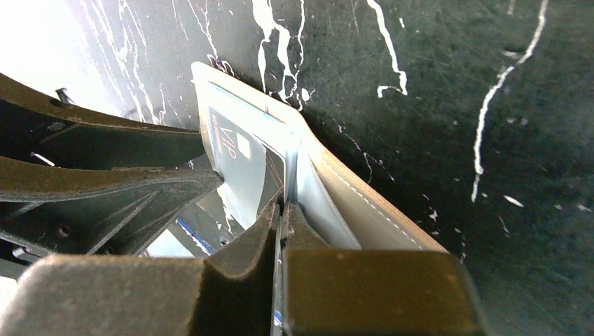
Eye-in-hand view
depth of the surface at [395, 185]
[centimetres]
11.1 centimetres

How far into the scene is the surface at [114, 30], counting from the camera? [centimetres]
24.2 centimetres

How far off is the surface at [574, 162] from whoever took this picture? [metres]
0.071 metres

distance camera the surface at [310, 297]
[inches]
1.2 inches

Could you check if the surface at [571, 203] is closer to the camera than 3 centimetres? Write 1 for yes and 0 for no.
0

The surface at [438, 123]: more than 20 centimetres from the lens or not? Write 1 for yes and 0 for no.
0

